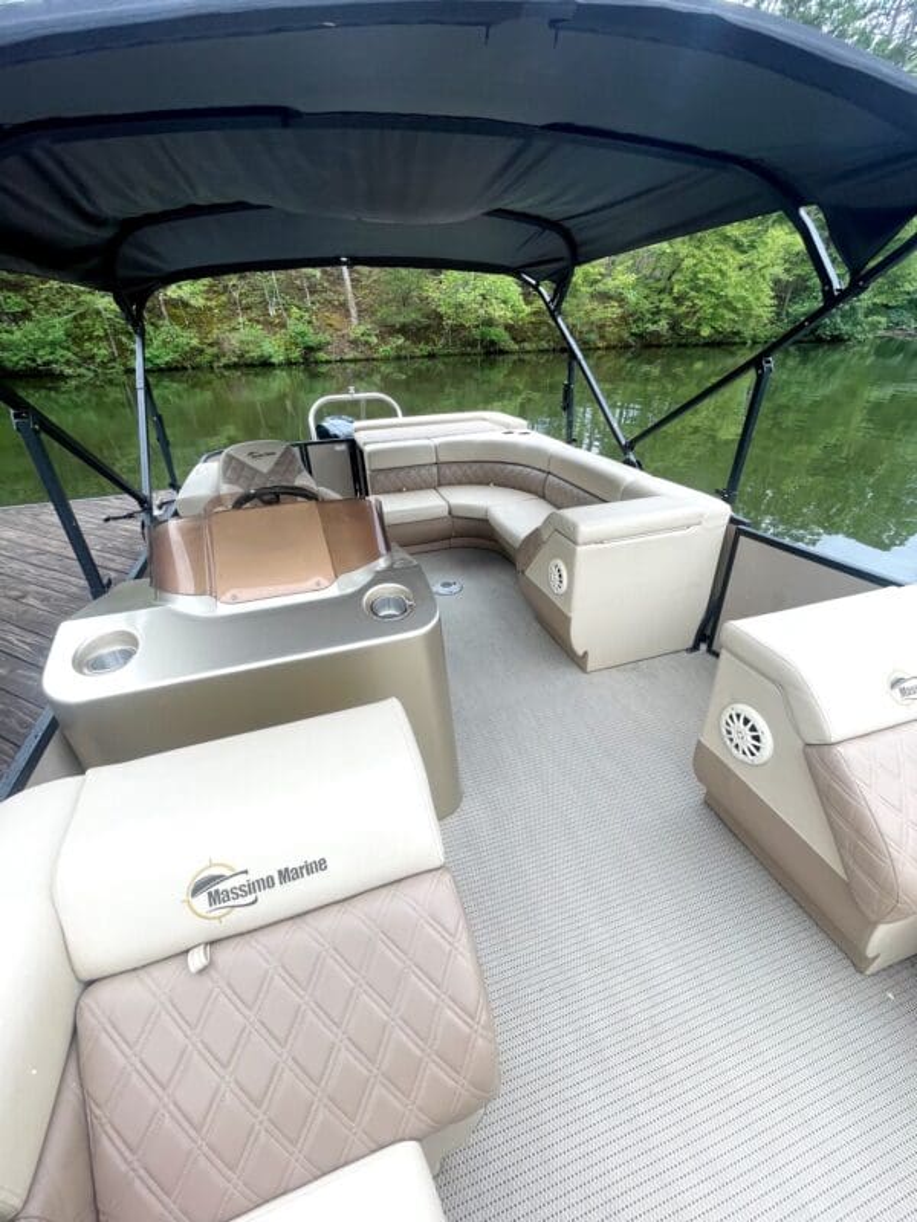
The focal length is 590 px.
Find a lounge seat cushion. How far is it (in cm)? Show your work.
Location: (480, 498)
Endpoints: (445, 500), (535, 497)
Size in pixels = √((535 - 445)² + (500 - 497)²) = 90 px
Real size ≈ 45.3 cm
Depth = focal length × real size / size in pixels = 590 × 45.3 / 90 = 297.0 cm
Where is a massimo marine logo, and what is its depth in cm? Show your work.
Location: (240, 886)
Endpoints: (185, 900), (327, 865)
Size in pixels = √((327 - 185)² + (900 - 865)²) = 146 px
Real size ≈ 20.2 cm
Depth = focal length × real size / size in pixels = 590 × 20.2 / 146 = 81.6 cm
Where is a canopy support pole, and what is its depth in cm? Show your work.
Location: (142, 419)
Endpoints: (138, 320), (147, 524)
Size in pixels = √((147 - 138)² + (524 - 320)²) = 204 px
Real size ≈ 84.7 cm
Depth = focal length × real size / size in pixels = 590 × 84.7 / 204 = 245.0 cm
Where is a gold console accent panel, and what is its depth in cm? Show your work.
Location: (252, 668)
Endpoints: (45, 677), (445, 662)
Size in pixels = √((445 - 45)² + (677 - 662)²) = 400 px
Real size ≈ 82.1 cm
Depth = focal length × real size / size in pixels = 590 × 82.1 / 400 = 121.1 cm
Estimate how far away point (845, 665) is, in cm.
113.0
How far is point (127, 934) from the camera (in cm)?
78.7
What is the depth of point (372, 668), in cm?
122.9
